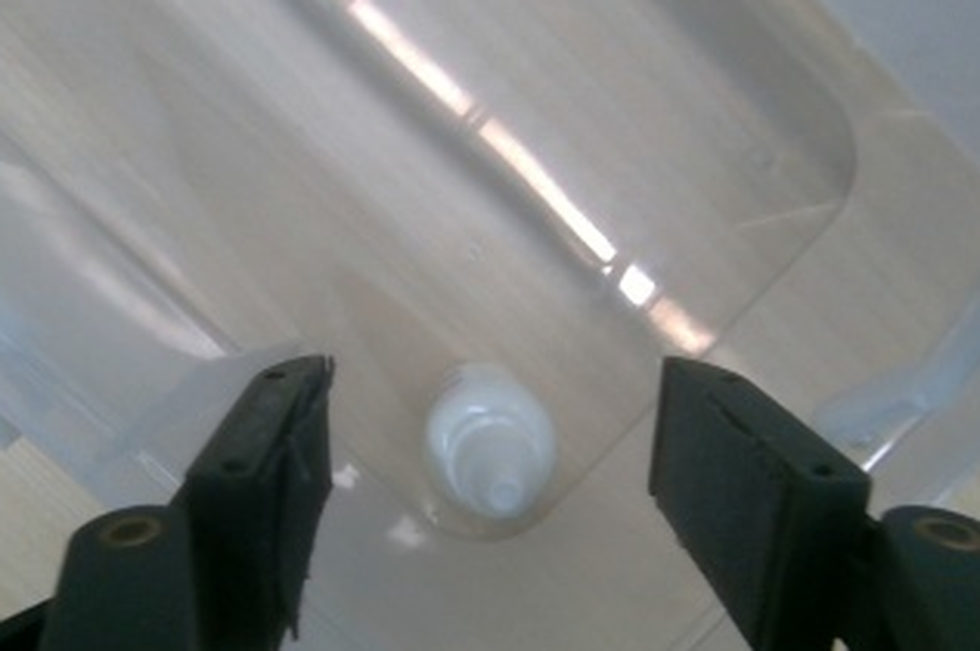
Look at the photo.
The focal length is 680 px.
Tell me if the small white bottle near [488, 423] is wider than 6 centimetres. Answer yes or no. No.
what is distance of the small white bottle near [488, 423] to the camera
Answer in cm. 20.8 centimetres.
